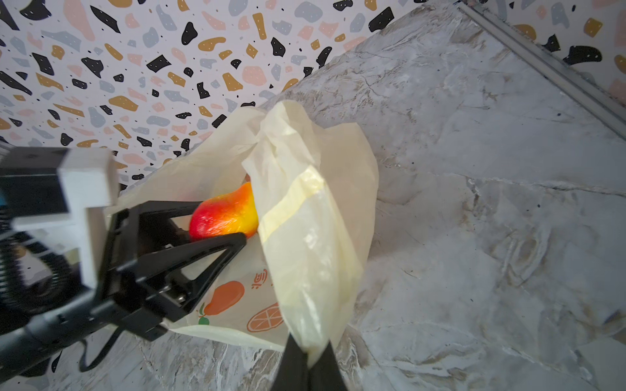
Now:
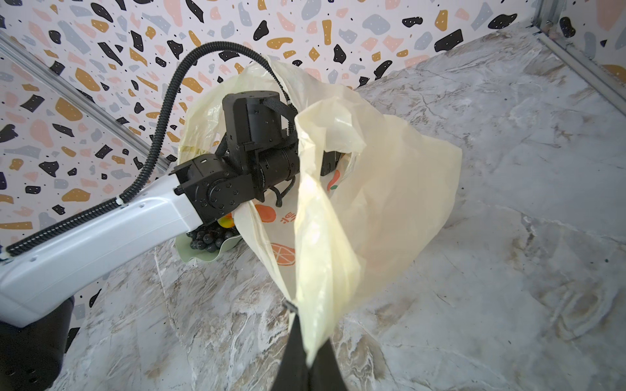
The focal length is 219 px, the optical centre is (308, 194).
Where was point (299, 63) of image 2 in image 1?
[238, 62]
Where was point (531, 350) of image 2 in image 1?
[490, 303]
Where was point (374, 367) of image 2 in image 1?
[358, 356]
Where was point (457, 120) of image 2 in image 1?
[399, 97]
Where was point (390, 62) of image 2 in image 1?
[330, 48]
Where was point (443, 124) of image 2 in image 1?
[388, 103]
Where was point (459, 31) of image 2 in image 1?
[388, 9]
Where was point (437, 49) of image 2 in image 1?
[372, 29]
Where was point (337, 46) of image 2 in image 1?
[274, 39]
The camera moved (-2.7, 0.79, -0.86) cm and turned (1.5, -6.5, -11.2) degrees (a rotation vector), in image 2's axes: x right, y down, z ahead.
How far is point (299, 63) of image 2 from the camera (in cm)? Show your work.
Same point in image 1: (238, 62)
Lens distortion: small, but non-square pixels can throw off triangulation
Depth ≈ 57.8 cm
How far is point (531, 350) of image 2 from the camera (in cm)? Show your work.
Same point in image 1: (490, 303)
Lens distortion: small, but non-square pixels can throw off triangulation
Depth ≈ 21.4 cm
